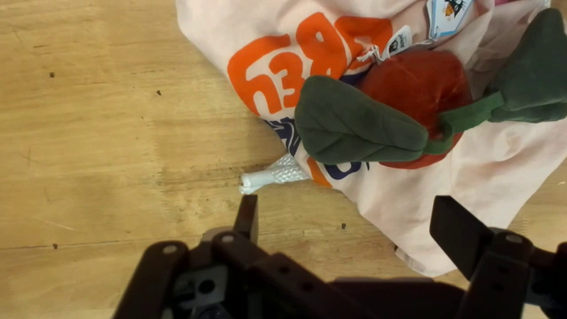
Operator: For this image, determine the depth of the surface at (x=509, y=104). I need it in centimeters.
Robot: 19.7 centimeters
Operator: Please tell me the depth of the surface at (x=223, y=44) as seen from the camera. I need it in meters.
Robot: 0.220 meters
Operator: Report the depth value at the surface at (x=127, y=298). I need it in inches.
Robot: 3.4 inches
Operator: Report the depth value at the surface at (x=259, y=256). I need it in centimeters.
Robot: 10.2 centimeters
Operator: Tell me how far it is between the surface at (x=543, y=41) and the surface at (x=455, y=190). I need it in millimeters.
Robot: 127 millimeters
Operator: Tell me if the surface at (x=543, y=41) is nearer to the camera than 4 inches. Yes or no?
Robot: No
